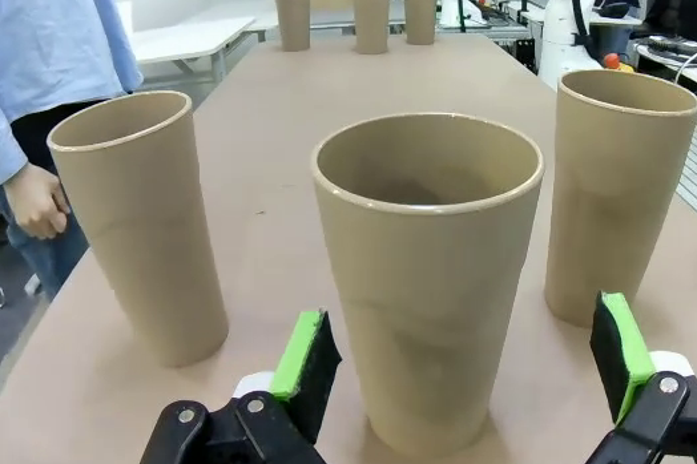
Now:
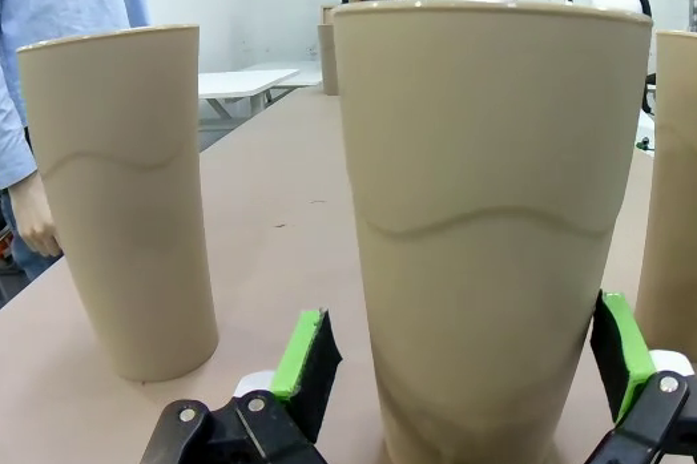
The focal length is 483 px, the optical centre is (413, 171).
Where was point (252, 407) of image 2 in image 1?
on the gripper
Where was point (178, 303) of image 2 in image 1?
[201, 308]
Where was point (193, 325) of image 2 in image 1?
[212, 321]
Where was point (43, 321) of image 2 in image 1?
[82, 326]
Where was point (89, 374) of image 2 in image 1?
[135, 367]
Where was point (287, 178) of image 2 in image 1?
[261, 159]
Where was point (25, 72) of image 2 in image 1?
[64, 167]
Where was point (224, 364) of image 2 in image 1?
[238, 346]
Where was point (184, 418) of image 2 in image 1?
on the gripper
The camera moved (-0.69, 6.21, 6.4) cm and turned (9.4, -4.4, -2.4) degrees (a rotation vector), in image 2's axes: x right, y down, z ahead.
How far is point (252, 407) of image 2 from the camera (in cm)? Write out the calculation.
Match in image 1: it moves with the camera, so can't triangulate
Estimated depth ≈ 9.1 cm
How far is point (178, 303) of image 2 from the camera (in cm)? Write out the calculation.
Match in image 1: (201, 308)
Lens distortion: too large to triangulate
Estimated depth ≈ 19.6 cm
